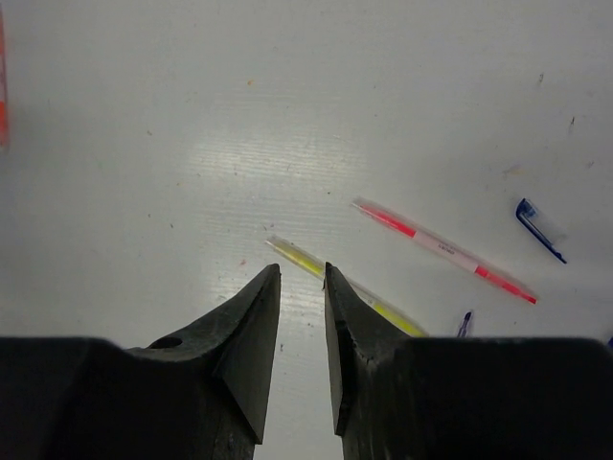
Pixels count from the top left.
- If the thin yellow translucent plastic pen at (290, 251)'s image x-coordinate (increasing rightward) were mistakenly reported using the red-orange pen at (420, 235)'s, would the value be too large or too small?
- Too large
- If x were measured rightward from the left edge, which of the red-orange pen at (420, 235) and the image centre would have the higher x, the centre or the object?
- The object
